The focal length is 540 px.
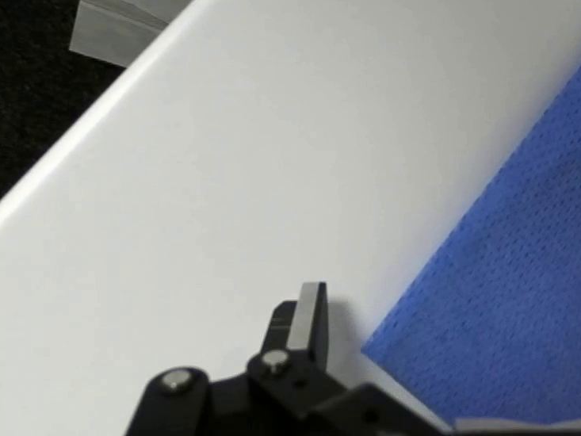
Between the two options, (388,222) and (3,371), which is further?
(388,222)

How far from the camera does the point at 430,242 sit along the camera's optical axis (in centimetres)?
17.8

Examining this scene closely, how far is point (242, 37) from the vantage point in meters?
0.152

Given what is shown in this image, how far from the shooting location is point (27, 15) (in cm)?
94.8

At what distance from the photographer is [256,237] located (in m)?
0.160

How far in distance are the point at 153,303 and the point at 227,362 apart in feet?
0.093

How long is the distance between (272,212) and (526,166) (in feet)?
0.301

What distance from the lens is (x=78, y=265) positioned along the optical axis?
148 millimetres

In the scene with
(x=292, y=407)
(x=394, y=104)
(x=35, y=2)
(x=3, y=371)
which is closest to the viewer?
(x=292, y=407)

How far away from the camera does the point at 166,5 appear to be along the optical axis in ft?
3.215

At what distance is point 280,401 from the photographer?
10.1 centimetres

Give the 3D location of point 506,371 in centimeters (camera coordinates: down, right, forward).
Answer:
(5.8, 8.1, 19.4)

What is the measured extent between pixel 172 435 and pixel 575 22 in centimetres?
18.5

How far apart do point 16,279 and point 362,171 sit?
0.318 ft

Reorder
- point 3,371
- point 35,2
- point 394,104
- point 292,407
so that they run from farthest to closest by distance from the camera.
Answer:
1. point 35,2
2. point 394,104
3. point 3,371
4. point 292,407

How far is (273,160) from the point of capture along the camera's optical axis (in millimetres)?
159

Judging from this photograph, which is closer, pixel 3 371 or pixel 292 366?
pixel 292 366

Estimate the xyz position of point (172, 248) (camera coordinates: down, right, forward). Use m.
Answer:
(0.008, -0.032, 0.154)

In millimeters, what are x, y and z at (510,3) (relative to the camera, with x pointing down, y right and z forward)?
(-72, 74, 176)

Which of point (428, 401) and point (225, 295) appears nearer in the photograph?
point (225, 295)

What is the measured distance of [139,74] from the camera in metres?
0.147

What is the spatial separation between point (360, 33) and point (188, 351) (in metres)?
0.105

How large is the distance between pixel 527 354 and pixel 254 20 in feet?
0.499
